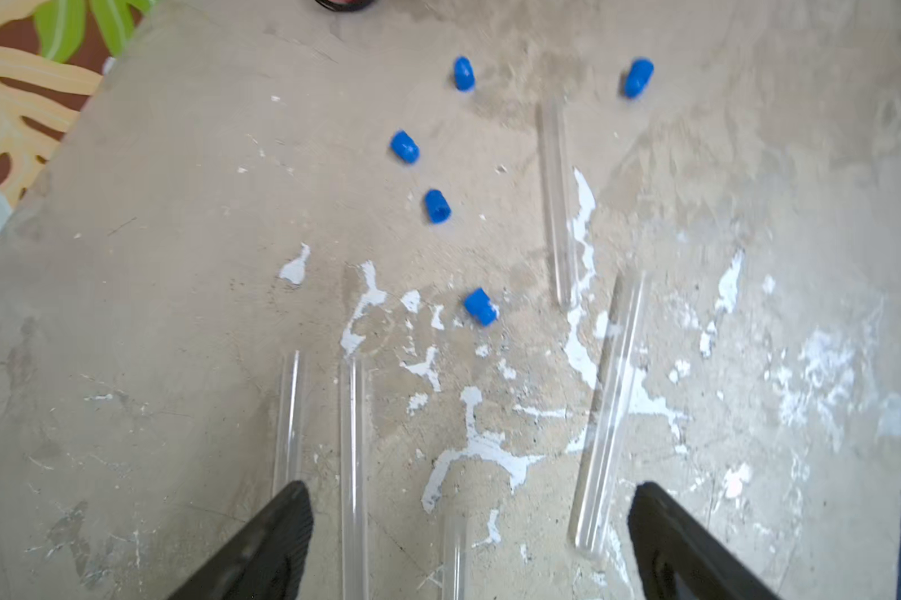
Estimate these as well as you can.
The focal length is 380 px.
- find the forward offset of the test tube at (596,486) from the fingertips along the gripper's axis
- about 80 mm
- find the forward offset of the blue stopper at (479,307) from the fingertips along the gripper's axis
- about 148 mm
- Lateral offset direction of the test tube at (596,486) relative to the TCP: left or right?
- right
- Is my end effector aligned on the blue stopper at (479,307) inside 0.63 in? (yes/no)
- no
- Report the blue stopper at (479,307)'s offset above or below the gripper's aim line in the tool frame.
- down by 29 mm
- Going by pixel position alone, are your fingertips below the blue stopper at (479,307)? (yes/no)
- yes
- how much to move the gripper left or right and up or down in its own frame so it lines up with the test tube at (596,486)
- right by 69 mm, down by 98 mm
